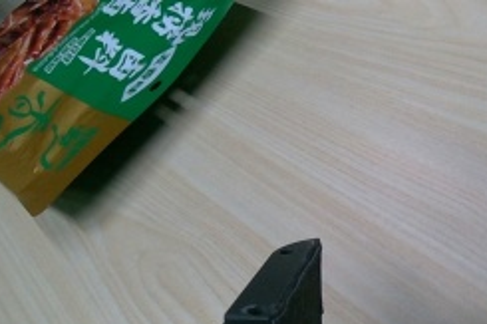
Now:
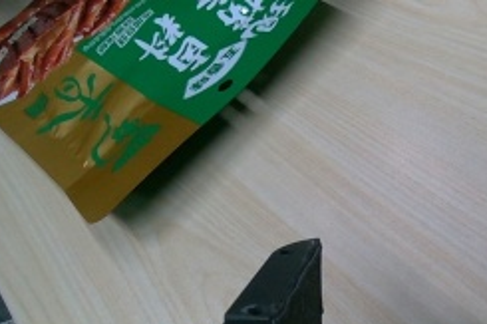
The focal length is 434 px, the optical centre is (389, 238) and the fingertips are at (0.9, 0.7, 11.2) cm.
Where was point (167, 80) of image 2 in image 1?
[107, 89]
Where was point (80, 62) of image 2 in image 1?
[30, 82]
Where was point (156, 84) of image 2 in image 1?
[97, 93]
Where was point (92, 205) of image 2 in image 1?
[36, 201]
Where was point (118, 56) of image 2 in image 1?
[64, 73]
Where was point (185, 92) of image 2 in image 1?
[122, 96]
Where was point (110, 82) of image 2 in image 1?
[58, 96]
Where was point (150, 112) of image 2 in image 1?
[92, 118]
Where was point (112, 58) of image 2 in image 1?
[59, 75]
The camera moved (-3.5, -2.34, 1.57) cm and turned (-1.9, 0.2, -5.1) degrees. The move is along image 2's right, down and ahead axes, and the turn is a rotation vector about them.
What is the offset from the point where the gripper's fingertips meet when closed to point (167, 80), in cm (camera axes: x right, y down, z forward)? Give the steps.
In image 1: (107, 89)
Lens distortion: small
Corrected for the turn = (107, 89) rotated by (1.9, -0.2, 5.1) degrees = (116, 47)
Disparity in x = 116 − 167 = -51 px
Pixels from centre = 116 − 389 = -273 px
Depth = (focal length × move right − pixels from centre × move ahead) ÷ disparity = (434 × (-3.5) − (-273) × 1.57) ÷ (-51) = (-1519 − (-428.61)) ÷ (-51) = -1090.39 ÷ (-51) = 21.4 cm
Right of the camera ≈ -11.1 cm
Down from the camera ≈ -7.9 cm
From the fingertips = (right, down, depth) − fingertips = (-11.1, -7.9, 21.4) − (0.9, 0.7, 11.2) = (-12.0, -8.6, 10.2) cm
If I closed now, would that point be between the fingertips? no
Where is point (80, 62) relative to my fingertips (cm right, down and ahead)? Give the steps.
In image 1: (30, 82)
Lens distortion: small
Corrected for the turn = (30, 82) rotated by (1.9, -0.2, 5.1) degrees = (39, 33)
Disparity in x = 39 − 80 = -41 px
Pixels from centre = 39 − 389 = -350 px
Depth = (focal length × move right − pixels from centre × move ahead) ÷ disparity = (434 × (-3.5) − (-350) × 1.57) ÷ (-41) = (-1519 − (-549.5)) ÷ (-41) = -969.5 ÷ (-41) = 23.6 cm
Right of the camera ≈ -17.0 cm
Down from the camera ≈ -9.7 cm
From the fingertips = (right, down, depth) − fingertips = (-17.0, -9.7, 23.6) − (0.9, 0.7, 11.2) = (-17.9, -10.4, 12.4) cm
If I closed now, would that point be between the fingertips? no
